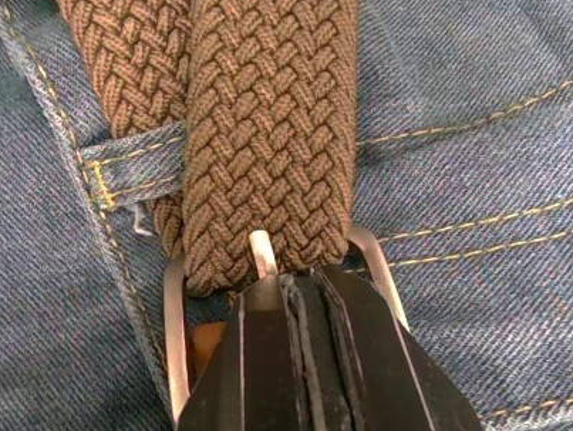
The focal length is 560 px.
Which is the closer of the two, the point at 472,44 or the braided belt located at 265,107?
the braided belt located at 265,107
Need the farther of the buckle located at 181,336 and the point at 491,22 from the camera.
the point at 491,22
Of the two, the point at 310,414 and the point at 17,142, which one is farther back?
the point at 17,142
Tell me how far into the scene the point at 388,225 sits, measured from the camera. Roughly is fine.
approximately 11 centimetres
How much distance separates the camera from the point at 179,167? Roughly is fine.
approximately 10 centimetres
Checking: how far is the point at 64,195 from my camera right now? Roughly is fine.
approximately 11 centimetres
